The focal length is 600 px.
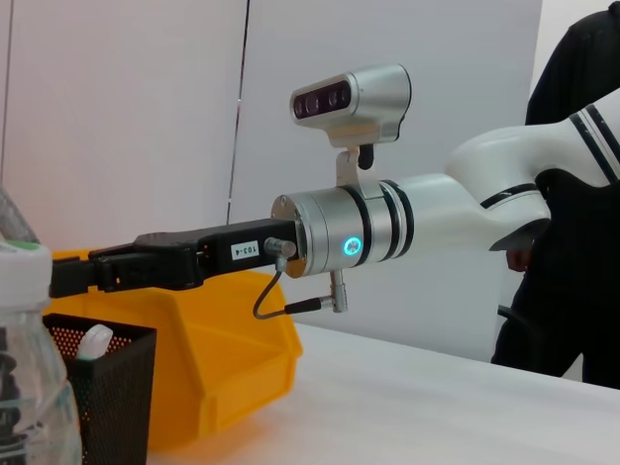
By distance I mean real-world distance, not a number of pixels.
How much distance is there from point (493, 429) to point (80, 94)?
51.4 cm

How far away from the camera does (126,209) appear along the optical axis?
2.293 feet

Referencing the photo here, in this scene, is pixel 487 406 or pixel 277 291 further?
pixel 487 406

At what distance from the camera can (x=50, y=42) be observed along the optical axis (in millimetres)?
566

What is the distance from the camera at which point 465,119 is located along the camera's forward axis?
0.811m

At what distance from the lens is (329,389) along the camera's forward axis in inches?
24.21

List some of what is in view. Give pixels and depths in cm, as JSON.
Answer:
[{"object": "pen holder", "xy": [105, 394], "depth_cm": 32.0}]

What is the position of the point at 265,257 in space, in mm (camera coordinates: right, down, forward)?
(-30, 17, 411)

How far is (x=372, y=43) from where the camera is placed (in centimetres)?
84.3

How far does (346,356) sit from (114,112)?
1.275 ft

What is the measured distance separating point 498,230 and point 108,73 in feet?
1.411

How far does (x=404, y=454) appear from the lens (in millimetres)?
485

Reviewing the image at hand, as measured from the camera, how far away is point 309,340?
78.5 cm

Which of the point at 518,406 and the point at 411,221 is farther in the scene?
the point at 518,406

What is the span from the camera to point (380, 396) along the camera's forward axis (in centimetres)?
61.2

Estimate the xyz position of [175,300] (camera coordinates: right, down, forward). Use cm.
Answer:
(-9.3, 4.7, 41.7)

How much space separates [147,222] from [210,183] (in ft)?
0.489

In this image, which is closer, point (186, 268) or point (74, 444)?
point (74, 444)
